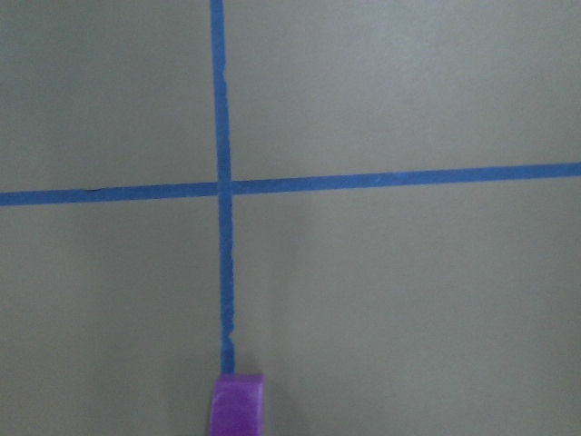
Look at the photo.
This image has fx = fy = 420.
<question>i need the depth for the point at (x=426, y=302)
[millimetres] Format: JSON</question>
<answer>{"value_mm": 289}</answer>
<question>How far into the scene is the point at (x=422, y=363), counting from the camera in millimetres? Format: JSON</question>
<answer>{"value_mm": 285}</answer>
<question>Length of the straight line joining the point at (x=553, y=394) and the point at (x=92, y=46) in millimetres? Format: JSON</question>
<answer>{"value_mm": 409}</answer>
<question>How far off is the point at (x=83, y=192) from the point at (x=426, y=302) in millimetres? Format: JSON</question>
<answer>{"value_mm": 254}</answer>
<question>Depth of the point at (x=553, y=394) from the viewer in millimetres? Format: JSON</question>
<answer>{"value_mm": 281}</answer>
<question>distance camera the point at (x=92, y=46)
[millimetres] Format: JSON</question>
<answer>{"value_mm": 312}</answer>
